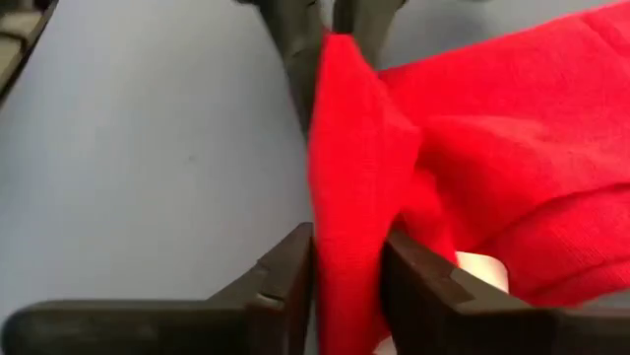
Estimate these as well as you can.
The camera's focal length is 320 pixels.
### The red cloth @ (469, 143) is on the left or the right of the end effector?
right

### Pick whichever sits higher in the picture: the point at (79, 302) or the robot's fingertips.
the robot's fingertips

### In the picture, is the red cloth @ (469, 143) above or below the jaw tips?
above

